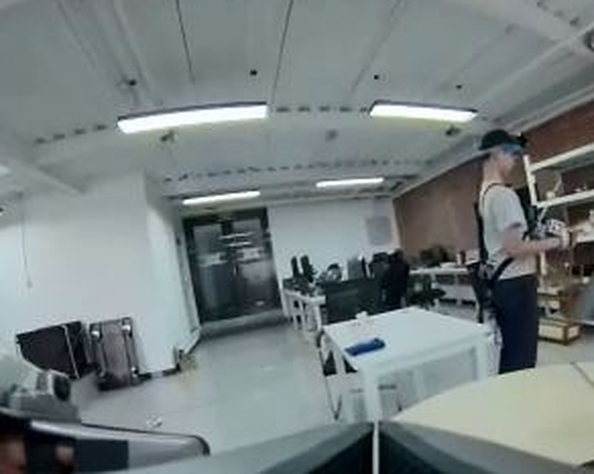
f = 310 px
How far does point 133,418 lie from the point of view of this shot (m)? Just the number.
2.667
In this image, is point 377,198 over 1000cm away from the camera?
Nope
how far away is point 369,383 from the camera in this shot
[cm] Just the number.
101.2
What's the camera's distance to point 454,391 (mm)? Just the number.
664
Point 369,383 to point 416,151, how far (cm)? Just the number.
464.0
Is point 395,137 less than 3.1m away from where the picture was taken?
Nope
